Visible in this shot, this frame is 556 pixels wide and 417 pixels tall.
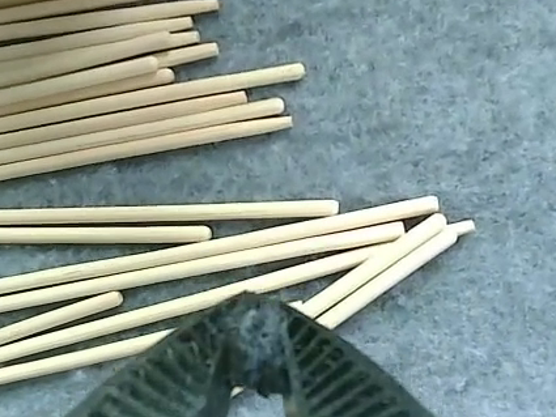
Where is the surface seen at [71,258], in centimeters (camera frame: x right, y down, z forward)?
(-7.5, 1.8, 21.8)

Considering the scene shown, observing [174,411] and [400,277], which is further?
[400,277]

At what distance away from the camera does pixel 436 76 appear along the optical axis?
197mm

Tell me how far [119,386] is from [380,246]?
11.4 cm

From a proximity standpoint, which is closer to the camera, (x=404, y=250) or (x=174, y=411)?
(x=174, y=411)

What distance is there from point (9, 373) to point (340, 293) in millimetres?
122

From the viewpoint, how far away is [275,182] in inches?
8.07

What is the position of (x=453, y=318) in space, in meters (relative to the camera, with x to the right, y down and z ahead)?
(0.057, 0.036, 0.192)

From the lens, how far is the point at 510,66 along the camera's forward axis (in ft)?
0.630

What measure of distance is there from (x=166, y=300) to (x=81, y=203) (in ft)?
0.156

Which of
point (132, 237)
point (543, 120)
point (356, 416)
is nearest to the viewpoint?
point (356, 416)

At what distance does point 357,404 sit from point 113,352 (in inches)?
5.38

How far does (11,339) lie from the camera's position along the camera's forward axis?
0.217m

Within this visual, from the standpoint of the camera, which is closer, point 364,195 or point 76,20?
point 364,195

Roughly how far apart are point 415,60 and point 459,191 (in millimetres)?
47

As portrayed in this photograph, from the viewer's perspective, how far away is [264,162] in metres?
0.206

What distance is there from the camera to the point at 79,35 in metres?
0.217

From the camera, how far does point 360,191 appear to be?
19.9 cm

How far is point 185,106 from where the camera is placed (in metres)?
0.208

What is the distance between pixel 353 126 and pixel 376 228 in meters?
0.036

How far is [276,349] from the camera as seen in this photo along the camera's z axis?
11.3cm

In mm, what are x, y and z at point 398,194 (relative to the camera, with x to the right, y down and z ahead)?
(40, -5, 197)

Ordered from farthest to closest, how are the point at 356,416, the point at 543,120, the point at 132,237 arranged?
the point at 132,237, the point at 543,120, the point at 356,416
